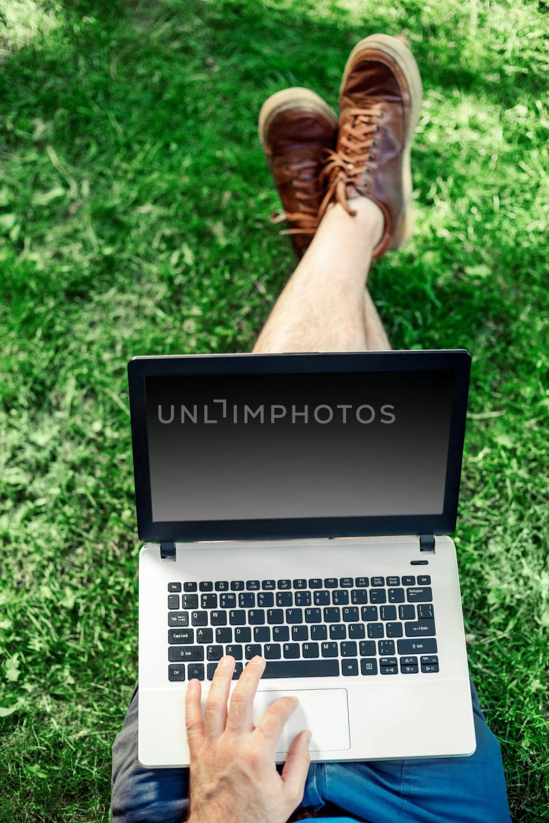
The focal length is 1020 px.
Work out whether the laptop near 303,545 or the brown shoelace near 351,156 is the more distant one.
brown shoelace
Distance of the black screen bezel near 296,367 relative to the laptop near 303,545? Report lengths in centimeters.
18.9
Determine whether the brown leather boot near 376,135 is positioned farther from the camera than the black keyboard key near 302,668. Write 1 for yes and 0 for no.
1
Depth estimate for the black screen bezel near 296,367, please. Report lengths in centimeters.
97.3
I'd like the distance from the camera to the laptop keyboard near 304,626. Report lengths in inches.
40.2
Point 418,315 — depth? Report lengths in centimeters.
133.2
